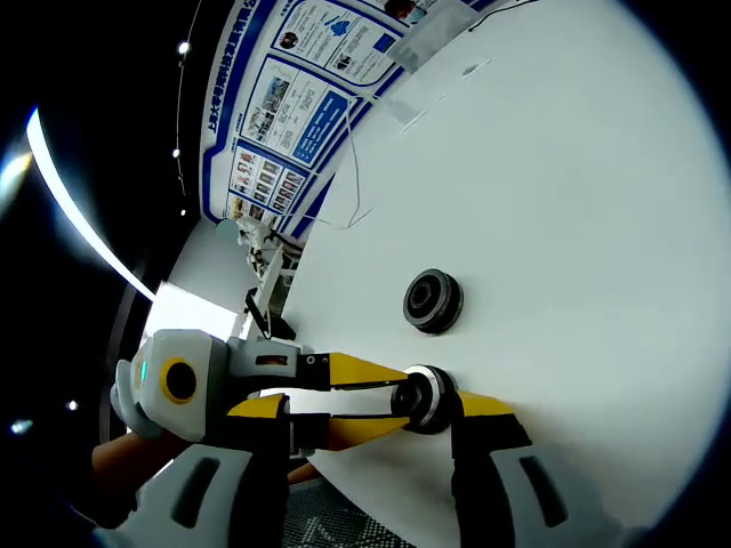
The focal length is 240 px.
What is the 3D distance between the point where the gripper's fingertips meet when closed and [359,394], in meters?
0.095

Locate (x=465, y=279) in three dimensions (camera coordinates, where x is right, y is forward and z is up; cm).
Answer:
(6.7, 16.0, 0.3)

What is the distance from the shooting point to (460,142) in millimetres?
232

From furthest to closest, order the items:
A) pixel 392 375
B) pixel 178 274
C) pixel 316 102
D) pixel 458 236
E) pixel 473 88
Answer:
pixel 178 274, pixel 316 102, pixel 473 88, pixel 458 236, pixel 392 375

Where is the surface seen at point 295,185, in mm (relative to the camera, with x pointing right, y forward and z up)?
(-978, 2868, 1272)

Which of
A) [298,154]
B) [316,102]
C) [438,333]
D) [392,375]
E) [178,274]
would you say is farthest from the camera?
[178,274]

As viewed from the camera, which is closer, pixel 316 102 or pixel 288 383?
pixel 288 383

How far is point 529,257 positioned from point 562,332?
0.051 m

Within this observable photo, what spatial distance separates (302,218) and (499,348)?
365.8 cm

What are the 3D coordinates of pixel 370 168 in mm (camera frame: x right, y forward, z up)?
(1, 511, 263)

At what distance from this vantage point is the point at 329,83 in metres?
1.607

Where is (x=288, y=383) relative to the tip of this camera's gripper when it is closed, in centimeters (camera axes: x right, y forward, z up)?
(-5.7, 1.5, -0.3)

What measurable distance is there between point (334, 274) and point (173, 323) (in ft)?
13.805

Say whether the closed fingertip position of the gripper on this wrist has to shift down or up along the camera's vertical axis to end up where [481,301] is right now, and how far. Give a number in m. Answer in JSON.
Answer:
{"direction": "up", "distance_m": 0.050}

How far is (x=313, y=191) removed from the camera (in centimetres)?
294.4

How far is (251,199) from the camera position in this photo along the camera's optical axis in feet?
10.329

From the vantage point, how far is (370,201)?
1.337 ft

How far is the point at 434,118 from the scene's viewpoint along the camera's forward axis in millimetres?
327

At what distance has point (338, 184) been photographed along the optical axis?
759mm

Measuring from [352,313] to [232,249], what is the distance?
14.123ft

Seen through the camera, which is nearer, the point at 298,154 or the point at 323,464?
the point at 323,464

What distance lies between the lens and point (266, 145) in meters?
2.301

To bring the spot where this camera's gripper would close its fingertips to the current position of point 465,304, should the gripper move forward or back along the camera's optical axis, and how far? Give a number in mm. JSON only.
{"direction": "forward", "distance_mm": 26}

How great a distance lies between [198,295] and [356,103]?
12.179 ft

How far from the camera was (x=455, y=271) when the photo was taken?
0.563 feet

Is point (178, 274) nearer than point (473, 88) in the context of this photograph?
No

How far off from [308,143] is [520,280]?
273.8 centimetres
